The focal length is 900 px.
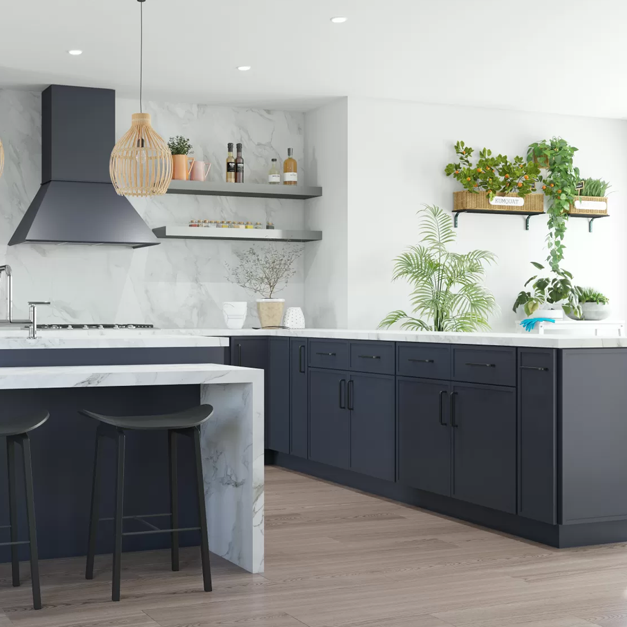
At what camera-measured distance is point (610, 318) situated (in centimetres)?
711

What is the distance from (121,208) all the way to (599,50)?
3.26m

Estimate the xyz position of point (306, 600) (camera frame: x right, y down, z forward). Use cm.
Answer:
(-2, 97, 306)

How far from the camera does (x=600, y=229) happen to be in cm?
730

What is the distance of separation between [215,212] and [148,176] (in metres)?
1.71

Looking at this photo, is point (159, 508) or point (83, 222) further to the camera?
point (83, 222)

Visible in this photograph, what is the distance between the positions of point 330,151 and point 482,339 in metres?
2.93

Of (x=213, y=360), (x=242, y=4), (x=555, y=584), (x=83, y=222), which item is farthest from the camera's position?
(x=83, y=222)

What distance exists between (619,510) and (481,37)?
2.77 metres

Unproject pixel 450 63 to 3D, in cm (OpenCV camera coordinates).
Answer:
(86, -157, 566)

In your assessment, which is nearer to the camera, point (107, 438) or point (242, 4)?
point (107, 438)

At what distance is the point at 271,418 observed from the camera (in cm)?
610

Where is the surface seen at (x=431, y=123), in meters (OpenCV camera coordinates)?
(0.87, -1.41, 6.68)

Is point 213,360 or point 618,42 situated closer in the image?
point 213,360

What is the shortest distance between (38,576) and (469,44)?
3.84 m

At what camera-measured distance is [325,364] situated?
548cm

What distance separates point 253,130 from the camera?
22.6 ft

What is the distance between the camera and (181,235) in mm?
6328

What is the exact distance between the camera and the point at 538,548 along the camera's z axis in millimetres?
3787

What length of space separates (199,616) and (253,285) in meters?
4.13

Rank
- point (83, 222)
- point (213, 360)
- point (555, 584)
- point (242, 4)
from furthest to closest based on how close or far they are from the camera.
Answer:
point (83, 222) > point (242, 4) > point (213, 360) > point (555, 584)

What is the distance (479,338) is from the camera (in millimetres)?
4129

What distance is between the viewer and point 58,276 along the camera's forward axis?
6328 millimetres
